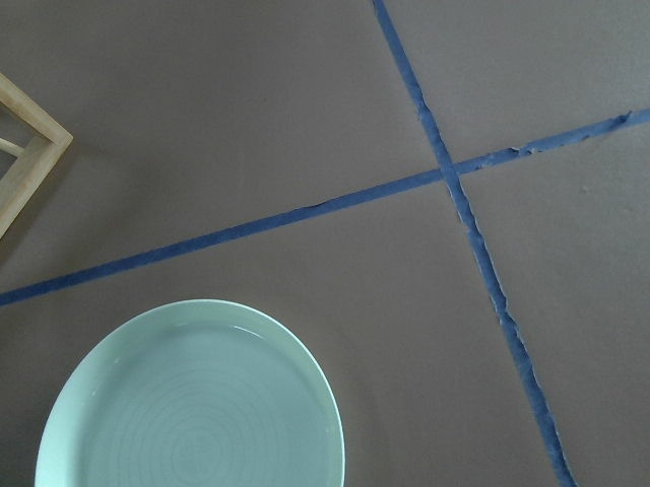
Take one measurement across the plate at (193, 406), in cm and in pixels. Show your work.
True size ≈ 17.3 cm
Opposite edges: (60, 393), (332, 393)
Size in pixels = 332 - 60 = 272 px
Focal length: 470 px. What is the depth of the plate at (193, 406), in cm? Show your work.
Depth = focal length * true size / size in pixels = 470 * 17.3 / 272 = 29.9 cm
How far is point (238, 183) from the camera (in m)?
0.354
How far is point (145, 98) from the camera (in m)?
0.395
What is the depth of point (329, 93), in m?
0.370
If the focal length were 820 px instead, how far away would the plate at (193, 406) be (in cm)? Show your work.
Depth = focal length * true size / size in pixels = 820 * 17.3 / 272 = 52.2 cm
